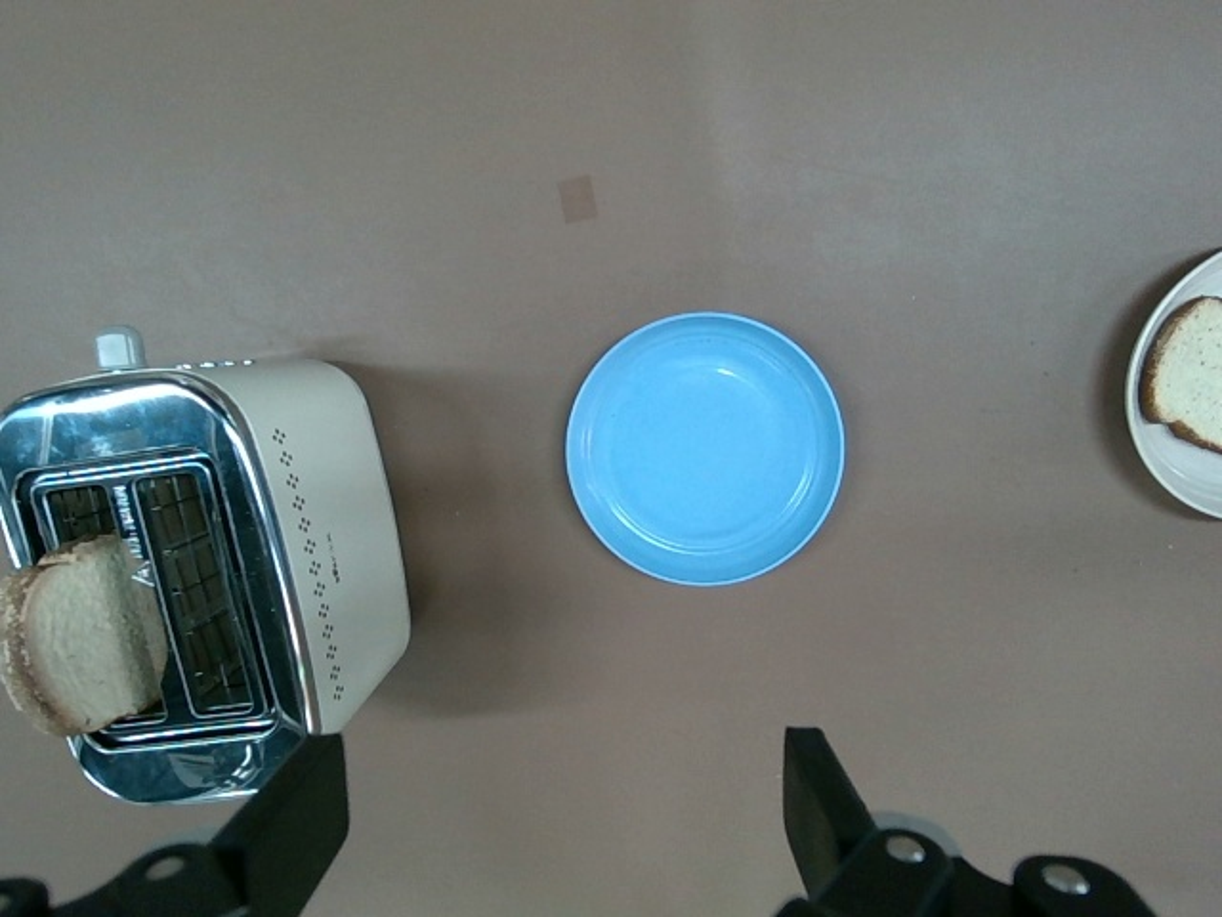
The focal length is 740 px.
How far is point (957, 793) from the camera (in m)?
0.593
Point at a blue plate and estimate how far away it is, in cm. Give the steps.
Pixel: (707, 428)
Edge pixels: (568, 448), (842, 448)
Size in pixels = 842 - 568 = 274 px
Real size ~ 19.7 cm
Distance = focal length * real size / size in pixels = 740 * 19.7 / 274 = 53.2 cm
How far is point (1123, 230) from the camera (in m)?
0.511
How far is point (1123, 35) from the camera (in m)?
0.490
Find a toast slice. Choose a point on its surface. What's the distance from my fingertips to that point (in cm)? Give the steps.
Where the fingertips would meet: at (570, 746), depth ~ 16.4 cm
Toast slice: at (83, 631), depth ~ 39.0 cm
Ahead = object depth - fingertip depth = 39.0 - 16.4 = 22.6 cm
Right of the fingertips ~ -27.4 cm
Down from the fingertips ~ 2.6 cm
Total distance = sqrt(ahead**2 + right**2 + down**2) = sqrt(22.6**2 + (-27.4)**2 + 2.6**2) = 35.6 cm
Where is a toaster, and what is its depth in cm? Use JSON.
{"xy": [235, 472], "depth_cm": 39.0}
